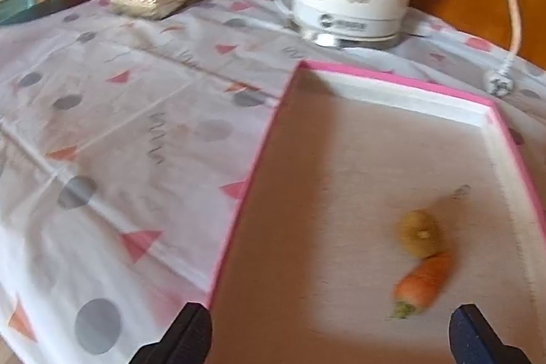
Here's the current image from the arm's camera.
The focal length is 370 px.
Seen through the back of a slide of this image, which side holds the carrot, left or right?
left

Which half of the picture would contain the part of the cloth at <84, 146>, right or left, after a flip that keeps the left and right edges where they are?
left

